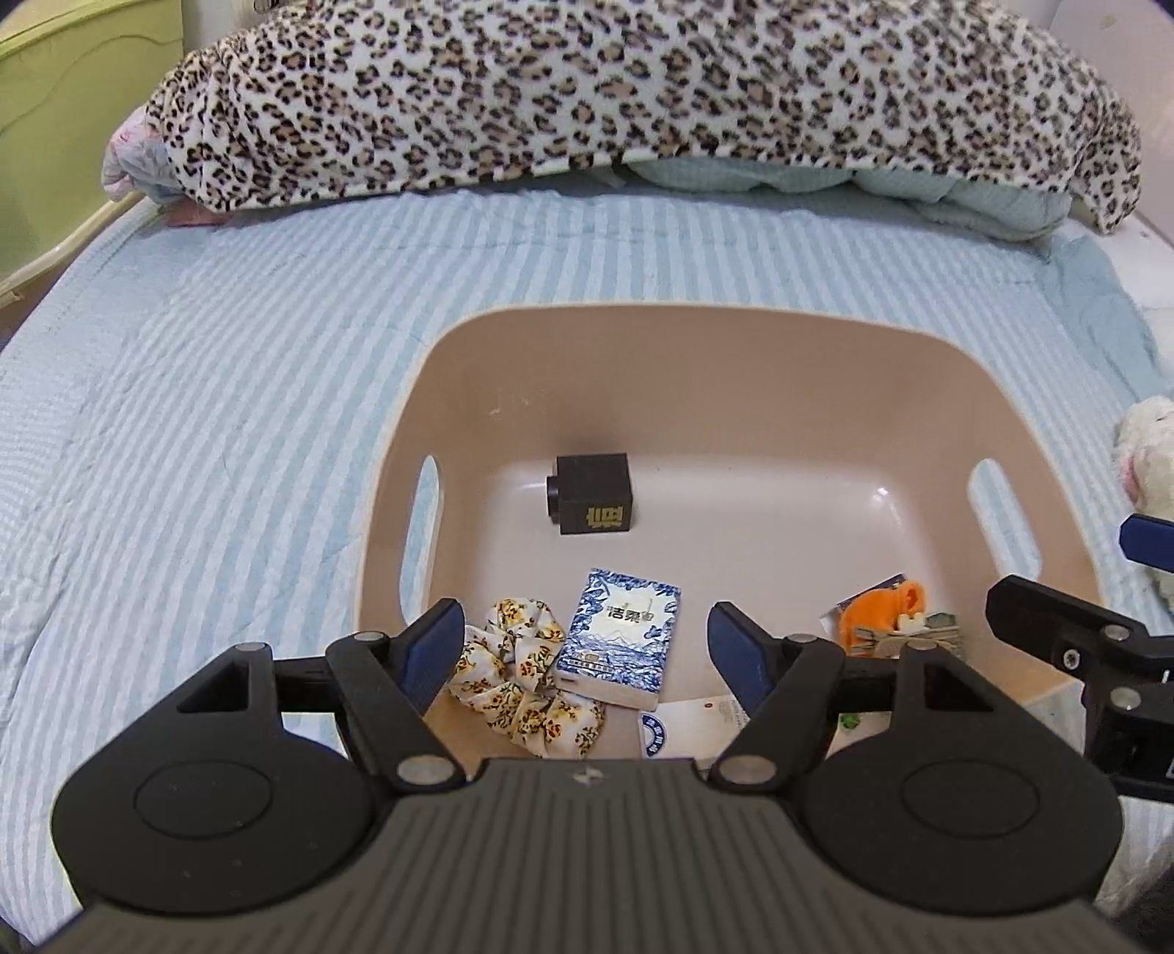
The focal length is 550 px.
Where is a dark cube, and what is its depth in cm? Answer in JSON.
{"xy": [588, 492], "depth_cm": 28.9}
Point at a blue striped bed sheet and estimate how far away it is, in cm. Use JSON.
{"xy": [202, 395], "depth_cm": 36.8}
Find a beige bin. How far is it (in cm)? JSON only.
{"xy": [805, 455], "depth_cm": 32.0}
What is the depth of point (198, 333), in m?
0.42
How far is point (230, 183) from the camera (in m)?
0.51
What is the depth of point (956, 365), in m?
0.25
